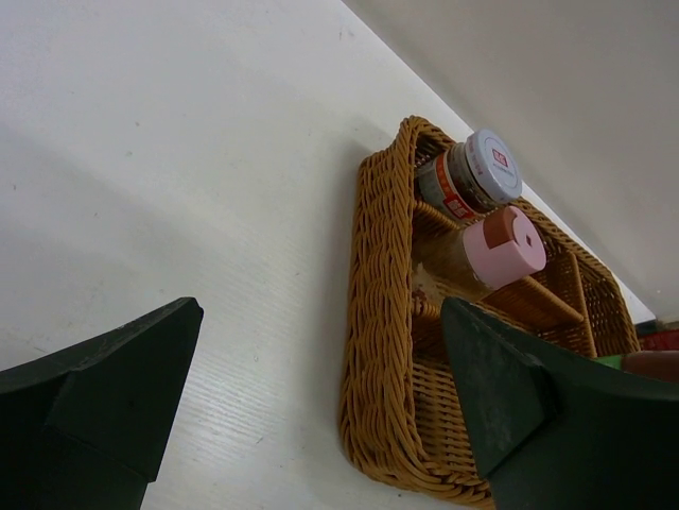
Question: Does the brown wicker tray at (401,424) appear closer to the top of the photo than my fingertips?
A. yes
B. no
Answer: B.

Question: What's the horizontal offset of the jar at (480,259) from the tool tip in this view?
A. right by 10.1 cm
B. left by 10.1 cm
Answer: A.

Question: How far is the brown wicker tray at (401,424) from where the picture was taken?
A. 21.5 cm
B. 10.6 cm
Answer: A.

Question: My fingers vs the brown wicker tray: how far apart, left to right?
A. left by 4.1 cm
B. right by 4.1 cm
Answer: B.

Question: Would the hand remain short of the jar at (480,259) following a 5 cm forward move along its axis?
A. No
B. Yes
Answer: B.

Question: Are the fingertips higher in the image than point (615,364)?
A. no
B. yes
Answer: B.

